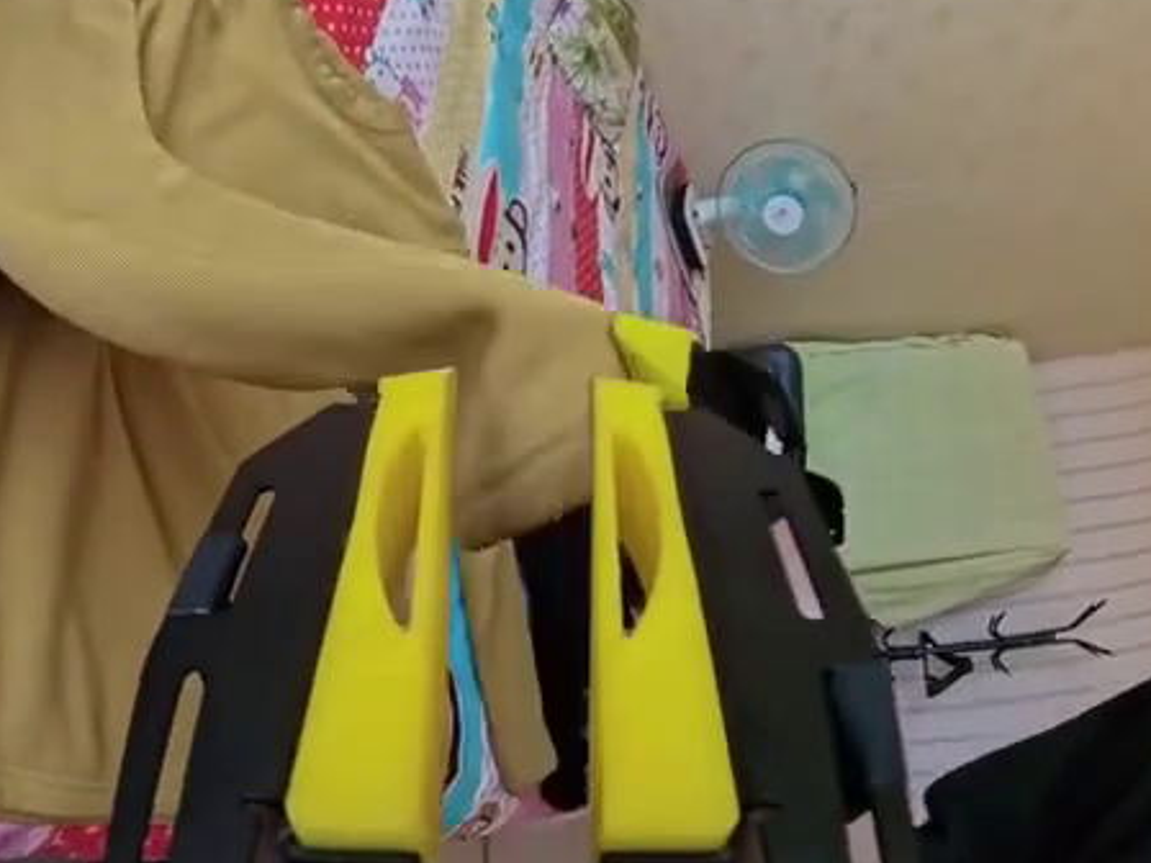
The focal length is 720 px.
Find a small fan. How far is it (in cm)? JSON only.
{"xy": [782, 206], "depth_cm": 159.0}
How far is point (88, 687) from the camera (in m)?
0.305
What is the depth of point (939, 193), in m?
1.809
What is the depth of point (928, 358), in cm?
229.5
